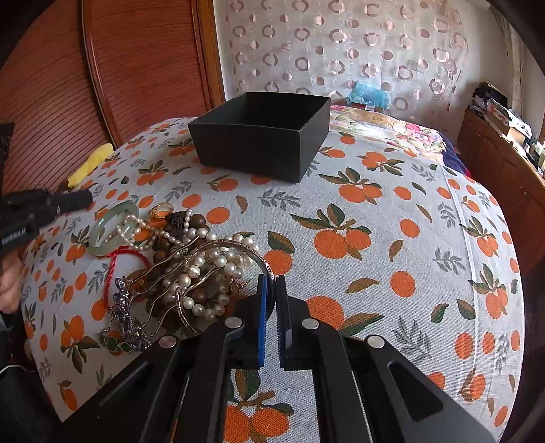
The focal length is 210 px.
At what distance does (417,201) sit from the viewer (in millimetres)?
178

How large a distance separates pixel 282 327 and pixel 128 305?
0.11 meters

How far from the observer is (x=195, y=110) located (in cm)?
110.9

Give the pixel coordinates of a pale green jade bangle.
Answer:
(112, 228)

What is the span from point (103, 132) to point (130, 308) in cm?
93.4

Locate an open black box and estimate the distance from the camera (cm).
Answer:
(262, 133), 17.3 cm

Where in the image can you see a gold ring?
(161, 209)

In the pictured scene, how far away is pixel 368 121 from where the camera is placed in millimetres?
1028

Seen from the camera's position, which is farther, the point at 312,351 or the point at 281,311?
the point at 281,311

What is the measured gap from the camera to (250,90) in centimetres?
191.6

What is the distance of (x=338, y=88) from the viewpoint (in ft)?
5.29

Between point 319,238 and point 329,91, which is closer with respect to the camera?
point 319,238

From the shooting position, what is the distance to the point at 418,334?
9.8 cm

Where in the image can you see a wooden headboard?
(101,85)

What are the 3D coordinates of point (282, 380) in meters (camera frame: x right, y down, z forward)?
(0.006, 0.088, 0.093)

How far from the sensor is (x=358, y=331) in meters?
0.11

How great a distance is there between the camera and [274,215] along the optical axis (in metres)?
0.18

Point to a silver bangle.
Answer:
(262,259)

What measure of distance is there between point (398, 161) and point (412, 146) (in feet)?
2.92

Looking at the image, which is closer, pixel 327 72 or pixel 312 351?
pixel 312 351

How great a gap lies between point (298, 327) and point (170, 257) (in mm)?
104

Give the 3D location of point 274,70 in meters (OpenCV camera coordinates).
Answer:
(0.017, -1.482, 1.685)
